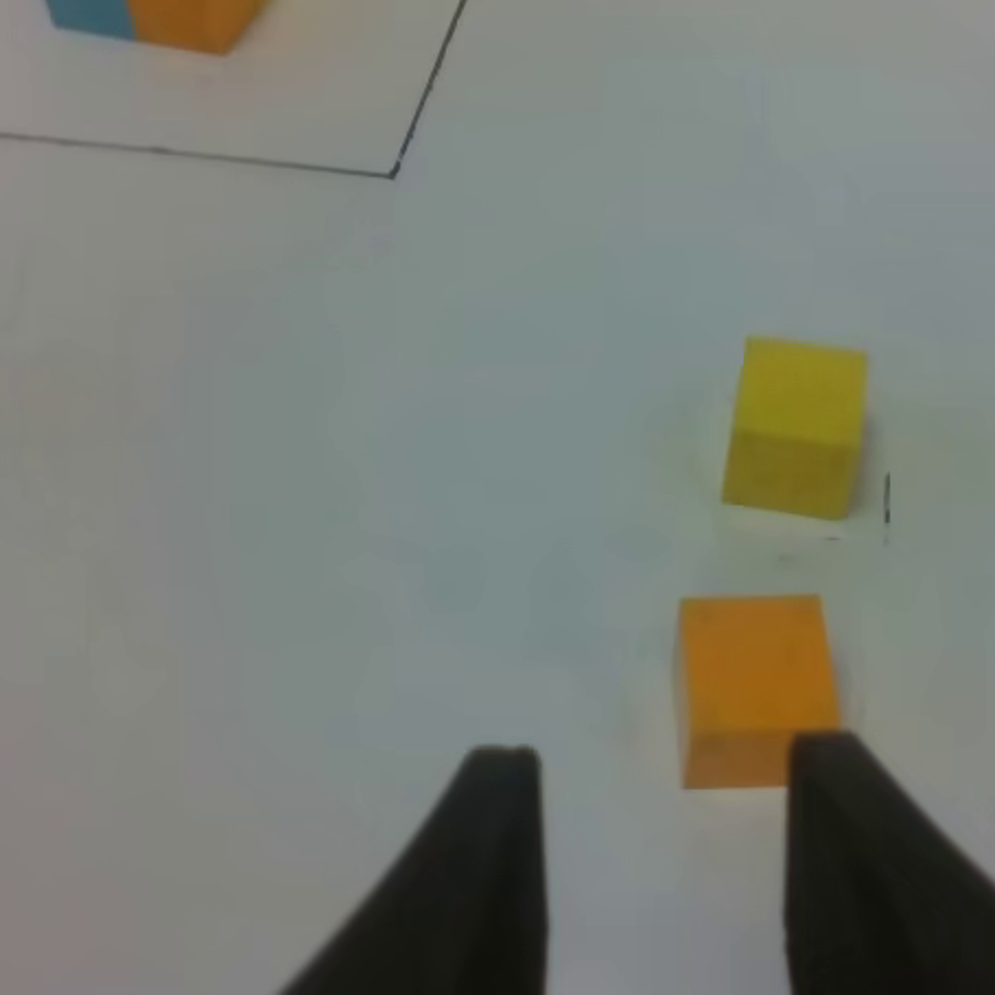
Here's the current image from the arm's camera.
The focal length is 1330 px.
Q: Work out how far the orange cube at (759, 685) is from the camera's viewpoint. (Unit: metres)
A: approx. 0.360 metres
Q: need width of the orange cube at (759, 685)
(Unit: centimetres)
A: approx. 4.2 centimetres
